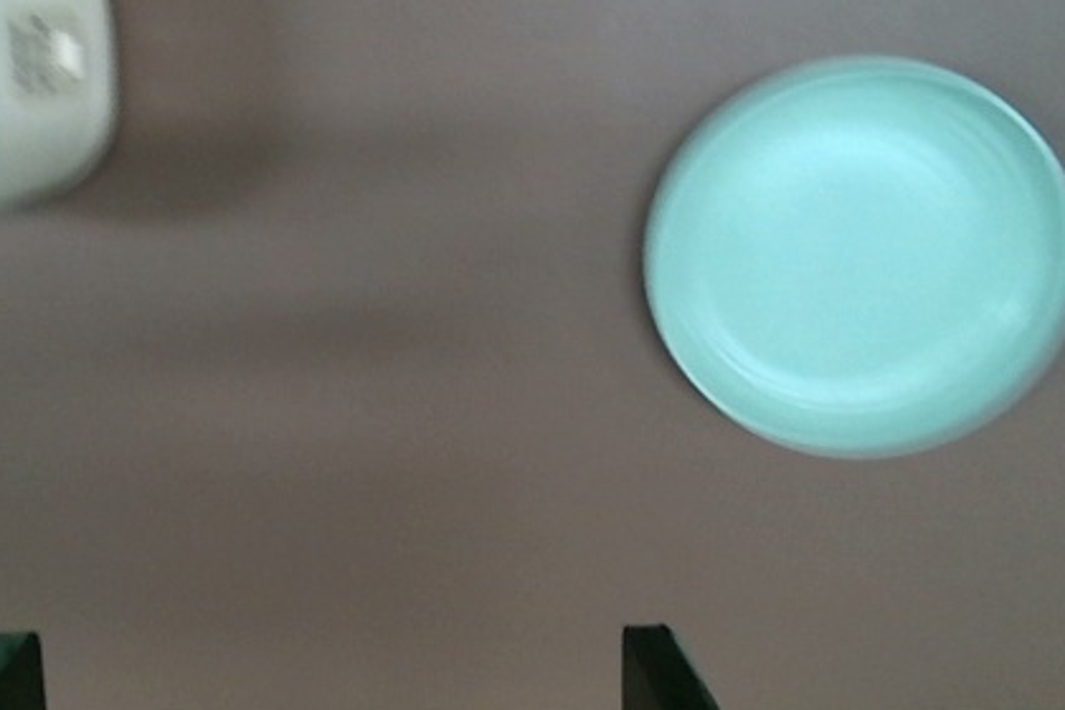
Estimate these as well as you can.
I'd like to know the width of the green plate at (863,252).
Close to 19.9 centimeters.
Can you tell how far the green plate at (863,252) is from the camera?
Around 48.9 centimeters.
